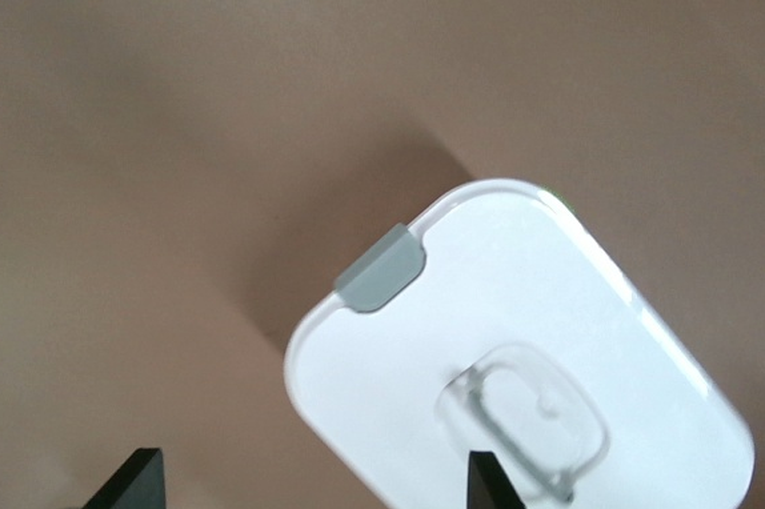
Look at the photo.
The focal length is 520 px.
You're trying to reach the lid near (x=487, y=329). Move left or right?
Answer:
right
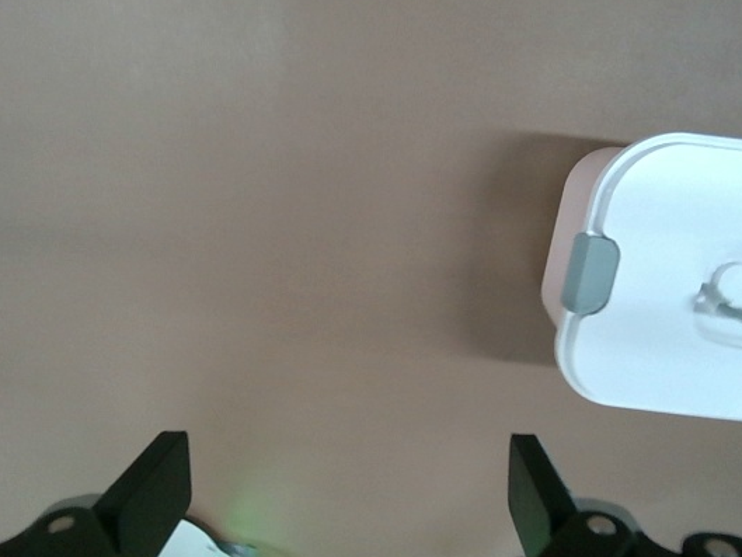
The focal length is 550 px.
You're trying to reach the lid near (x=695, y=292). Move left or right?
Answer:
right
